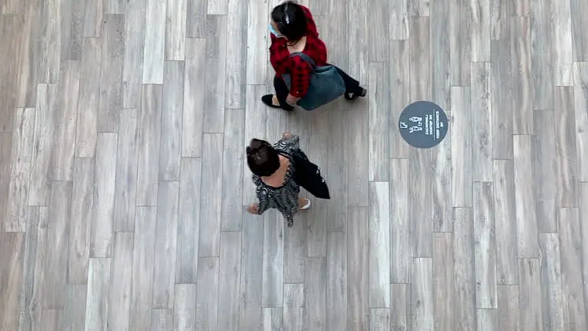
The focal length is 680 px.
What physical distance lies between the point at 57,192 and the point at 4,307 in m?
0.73

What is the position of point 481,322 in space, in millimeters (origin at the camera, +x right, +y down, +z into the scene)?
(1099, 924, 3865)

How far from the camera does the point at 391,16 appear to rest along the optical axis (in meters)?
4.41

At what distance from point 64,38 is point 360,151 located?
2.03m

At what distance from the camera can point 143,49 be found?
452 cm

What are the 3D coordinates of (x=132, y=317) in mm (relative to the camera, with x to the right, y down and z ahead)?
(-939, 891, 4069)

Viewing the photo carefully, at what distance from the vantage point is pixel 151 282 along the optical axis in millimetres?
4111

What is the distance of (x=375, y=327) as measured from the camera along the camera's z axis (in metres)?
3.91

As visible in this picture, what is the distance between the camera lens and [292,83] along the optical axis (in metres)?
3.89

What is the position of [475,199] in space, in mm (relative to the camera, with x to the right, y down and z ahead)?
(1107, 207, 4056)

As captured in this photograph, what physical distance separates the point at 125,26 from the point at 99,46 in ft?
0.67

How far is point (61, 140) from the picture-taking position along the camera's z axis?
173 inches

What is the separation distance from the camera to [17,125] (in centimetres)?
444

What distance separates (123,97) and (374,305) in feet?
6.68

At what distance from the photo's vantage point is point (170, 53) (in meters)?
4.49

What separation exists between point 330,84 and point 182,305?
1.56 metres

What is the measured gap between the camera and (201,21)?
452cm

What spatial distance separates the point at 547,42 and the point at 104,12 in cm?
287
